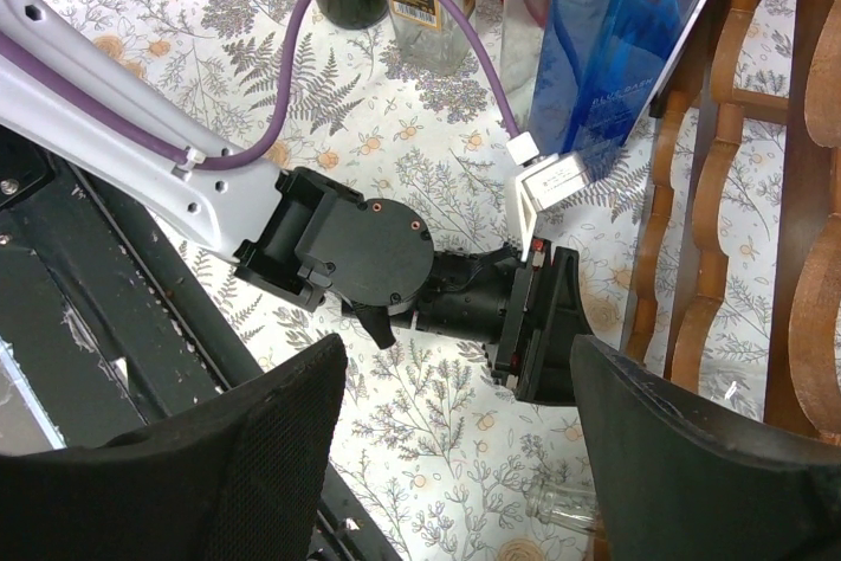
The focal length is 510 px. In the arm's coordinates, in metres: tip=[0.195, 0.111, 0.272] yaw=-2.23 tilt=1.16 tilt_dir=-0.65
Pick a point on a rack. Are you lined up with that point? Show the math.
Rack: pixel (833, 230)
Going straight down, the gripper lands at: (473, 402)
Error right in the picture: about 0.123 m
Error up in the picture: about 0.040 m
Picture right, in the arm's axes = (cos(yaw), sin(yaw)) = (cos(-2.23), sin(-2.23)) = (-0.612, -0.790)
Picture up, in the arm's axes = (-sin(yaw), cos(yaw)) = (0.790, -0.612)
Move = error right * picture right + error up * picture up = 0.123 * (-0.612, -0.790) + 0.040 * (0.790, -0.612) = (-0.044, -0.122) m
New position = tip + move = (0.195, 0.111) + (-0.044, -0.122) = (0.151, -0.011) m
Distance to move = sqrt((-0.044)^2 + (-0.122)^2) = 0.130 m
Lined up (within 0.02 m)? 0.130 >= 0.02, so no
